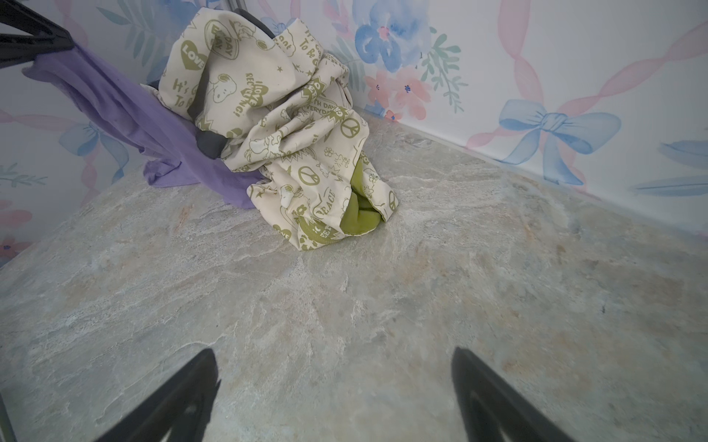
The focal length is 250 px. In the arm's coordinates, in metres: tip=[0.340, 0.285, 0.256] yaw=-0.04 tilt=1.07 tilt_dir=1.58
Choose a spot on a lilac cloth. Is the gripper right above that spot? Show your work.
Lilac cloth: pixel (121, 108)
Spot straight below the gripper: (350, 389)
Error right in the picture ≈ -0.238 m
Error up in the picture ≈ 0.242 m
Picture right, in the arm's axes = (cos(yaw), sin(yaw)) = (cos(-0.04), sin(-0.04)) = (0.999, -0.040)
Picture up, in the arm's axes = (-sin(yaw), cos(yaw)) = (0.040, 0.999)
Move = error right * picture right + error up * picture up = -0.238 * (0.999, -0.040) + 0.242 * (0.040, 0.999) = (-0.228, 0.251) m
Goal = tip + move = (0.340, 0.285) + (-0.228, 0.251) = (0.112, 0.536) m
Distance to move = sqrt((-0.228)^2 + 0.251^2) = 0.339 m
Lined up (within 0.02 m)? 0.339 >= 0.02, so no
